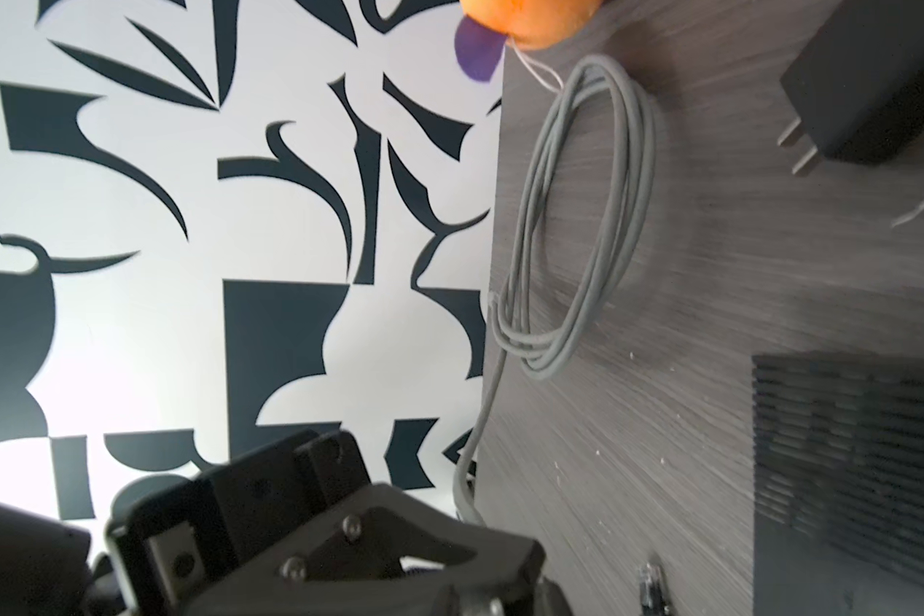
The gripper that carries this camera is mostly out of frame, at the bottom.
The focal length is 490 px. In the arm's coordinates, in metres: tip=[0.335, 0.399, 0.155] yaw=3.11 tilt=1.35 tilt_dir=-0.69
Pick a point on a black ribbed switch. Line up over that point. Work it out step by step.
Black ribbed switch: pixel (891, 566)
Going straight down, the gripper lands at: (901, 558)
Error right in the image ≈ -0.004 m
Error up in the image ≈ -0.002 m
Image right, in the arm's axes = (cos(yaw), sin(yaw)) = (cos(3.11), sin(3.11)) = (-1.000, 0.032)
Image up, in the arm's axes = (-sin(yaw), cos(yaw)) = (-0.032, -1.000)
Move = error right × image right + error up × image up = -0.004 × (-1.000, 0.032) + (-0.002) × (-0.032, -1.000) = (0.004, 0.002) m
Goal = tip + move = (0.335, 0.399) + (0.004, 0.002) = (0.339, 0.401) m
Length of the move = √(0.004² + 0.002²) = 0.004 m
Lined up before the move (within 0.02 m)? 0.004 < 0.02, so yes
